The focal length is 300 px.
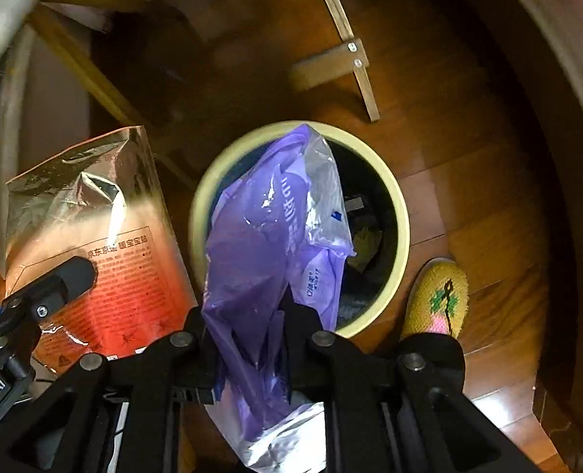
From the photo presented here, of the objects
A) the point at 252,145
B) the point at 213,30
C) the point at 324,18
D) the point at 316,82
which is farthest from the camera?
the point at 213,30

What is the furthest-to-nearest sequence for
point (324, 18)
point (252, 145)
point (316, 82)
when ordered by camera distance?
point (324, 18) > point (316, 82) > point (252, 145)

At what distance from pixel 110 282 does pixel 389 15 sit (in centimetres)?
67.9

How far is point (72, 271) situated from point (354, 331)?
256 mm

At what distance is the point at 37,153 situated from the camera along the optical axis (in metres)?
0.431

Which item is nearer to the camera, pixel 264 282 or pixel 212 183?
pixel 264 282

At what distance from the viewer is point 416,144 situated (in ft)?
1.605

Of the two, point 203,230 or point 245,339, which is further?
point 203,230

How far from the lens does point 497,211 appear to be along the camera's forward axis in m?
0.447

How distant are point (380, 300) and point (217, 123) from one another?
1.698ft

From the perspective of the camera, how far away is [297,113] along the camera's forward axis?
1.824 ft

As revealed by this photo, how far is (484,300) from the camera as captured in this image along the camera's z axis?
45.9cm

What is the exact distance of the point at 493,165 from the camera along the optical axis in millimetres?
445

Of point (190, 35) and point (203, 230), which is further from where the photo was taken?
point (190, 35)

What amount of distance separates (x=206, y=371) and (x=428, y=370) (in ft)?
0.205

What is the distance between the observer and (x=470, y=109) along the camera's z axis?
1.477ft

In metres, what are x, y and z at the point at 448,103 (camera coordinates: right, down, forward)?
(0.304, -0.236, 0.463)

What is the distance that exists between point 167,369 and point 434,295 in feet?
1.540

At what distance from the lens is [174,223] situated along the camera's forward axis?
0.644 m

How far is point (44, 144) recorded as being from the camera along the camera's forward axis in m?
0.454

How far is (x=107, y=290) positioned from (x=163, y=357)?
9.1 cm

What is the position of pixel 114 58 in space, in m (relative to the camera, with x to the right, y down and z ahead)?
(-0.565, -0.566, 0.704)

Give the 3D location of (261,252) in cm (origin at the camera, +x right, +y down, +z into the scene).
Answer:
(-1.0, 0.6, 10.2)
